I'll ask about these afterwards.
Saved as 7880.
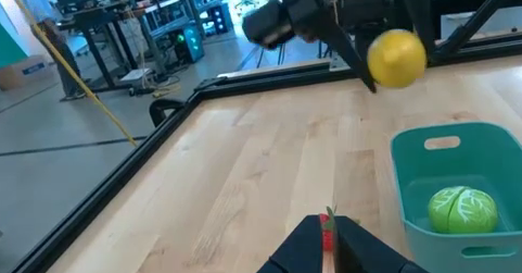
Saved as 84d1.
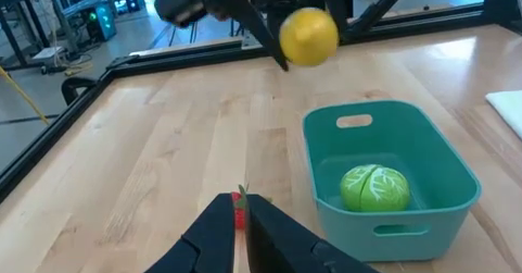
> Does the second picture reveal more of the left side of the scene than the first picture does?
No
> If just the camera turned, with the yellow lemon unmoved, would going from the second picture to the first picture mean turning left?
Yes
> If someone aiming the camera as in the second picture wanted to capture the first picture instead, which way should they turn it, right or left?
Left
